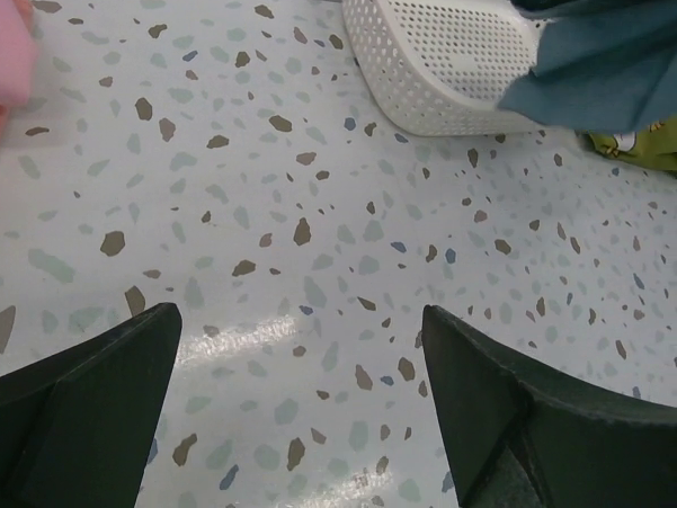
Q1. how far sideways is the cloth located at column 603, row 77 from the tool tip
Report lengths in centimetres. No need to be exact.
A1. 20 right

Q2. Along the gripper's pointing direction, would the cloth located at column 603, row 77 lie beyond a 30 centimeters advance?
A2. no

